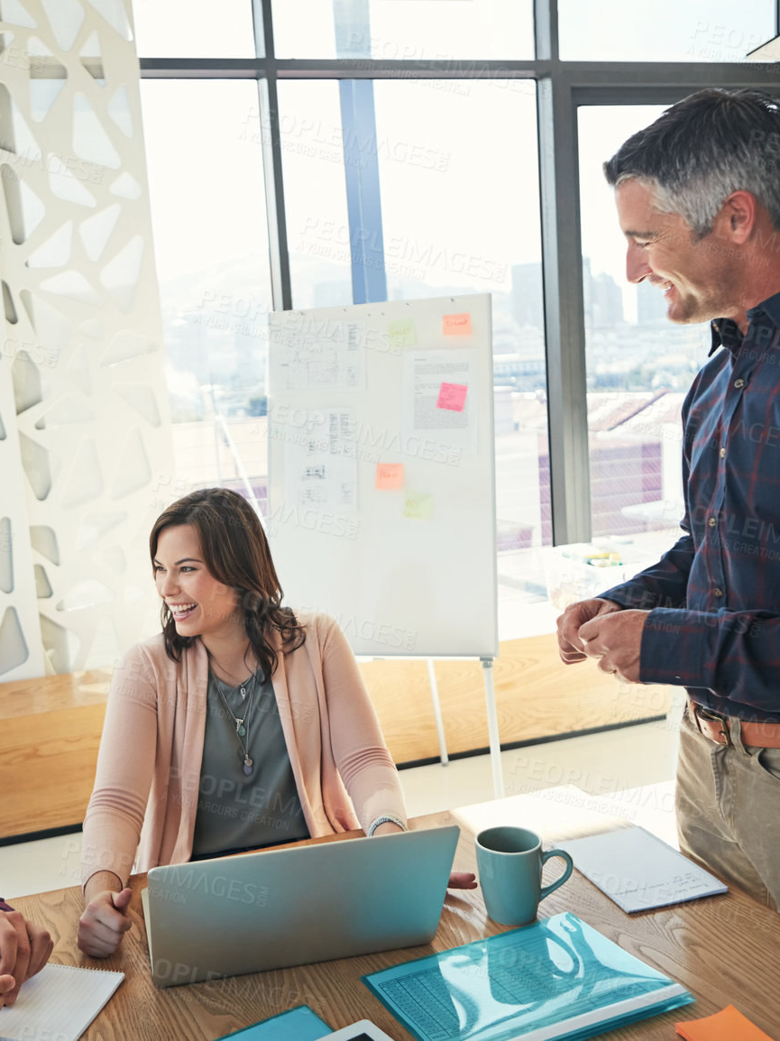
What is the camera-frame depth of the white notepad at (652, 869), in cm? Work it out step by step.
Edge pixels: (558, 843), (726, 889)
Physical span parallel to the image plane ≈ 23.5 cm
Span in the image = √((726 - 558)² + (889 - 843)²) = 174 px
Focal length ≈ 1020 px
Distance = focal length · physical span / span in the image = 1020 · 23.5 / 174 = 137.8 cm
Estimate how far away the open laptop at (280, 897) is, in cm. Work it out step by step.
Edge pixels: (145, 926), (448, 879)
Physical span parallel to the image plane ≈ 34.5 cm
Span in the image = √((448 - 145)² + (926 - 879)²) = 307 px
Distance = focal length · physical span / span in the image = 1020 · 34.5 / 307 = 114.6 cm
